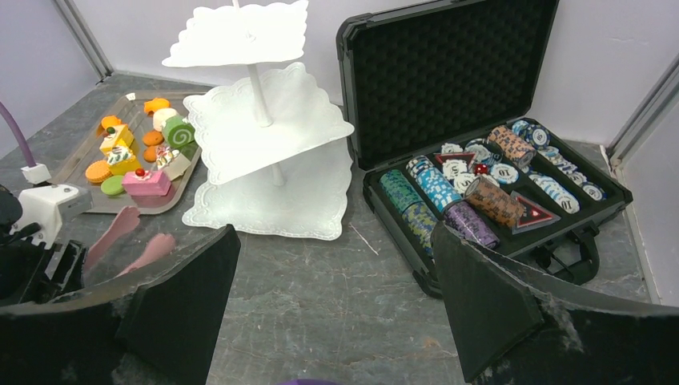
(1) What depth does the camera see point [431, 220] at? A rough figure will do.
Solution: around 18in
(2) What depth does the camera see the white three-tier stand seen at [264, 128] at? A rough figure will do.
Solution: around 19in
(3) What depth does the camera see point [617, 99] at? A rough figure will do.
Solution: around 23in
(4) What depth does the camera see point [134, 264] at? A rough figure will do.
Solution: around 19in
